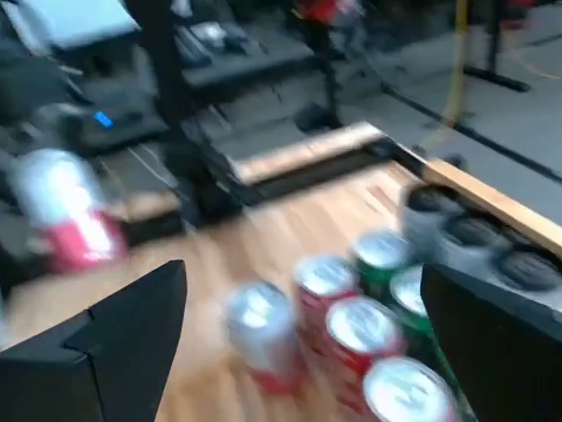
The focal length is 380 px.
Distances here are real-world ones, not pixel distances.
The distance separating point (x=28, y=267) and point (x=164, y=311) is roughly 27.5 in.
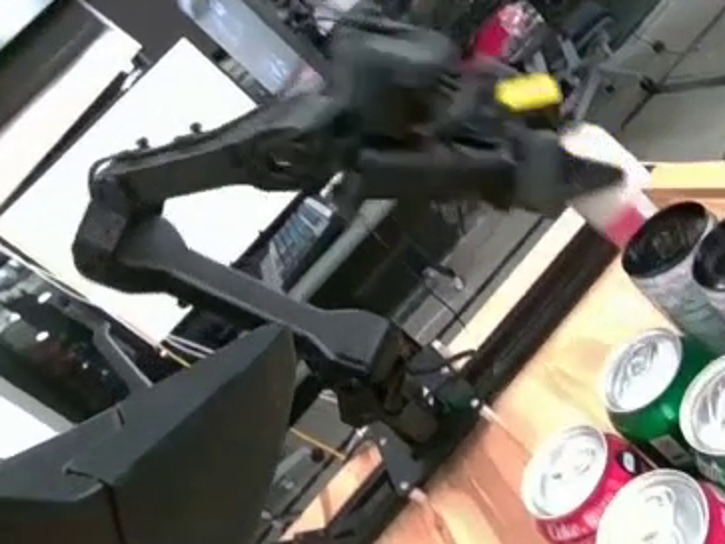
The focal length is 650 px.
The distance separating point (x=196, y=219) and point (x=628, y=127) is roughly 81.9 in.
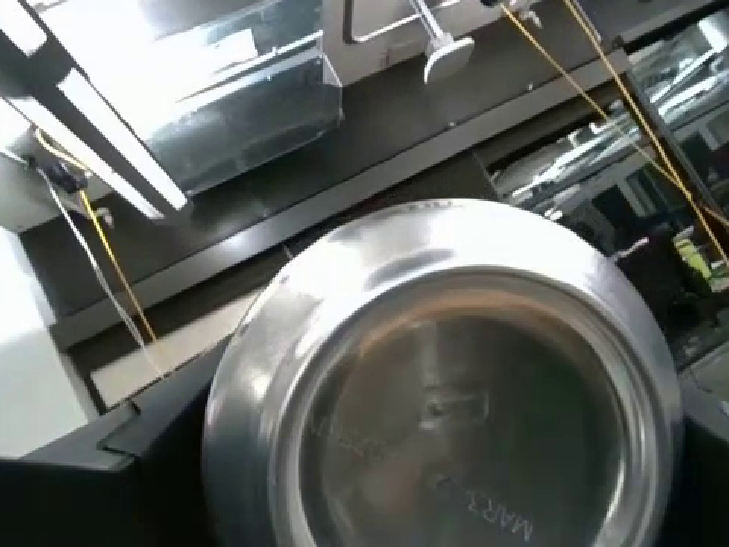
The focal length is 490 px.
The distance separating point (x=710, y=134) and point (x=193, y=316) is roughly 158.5 in.
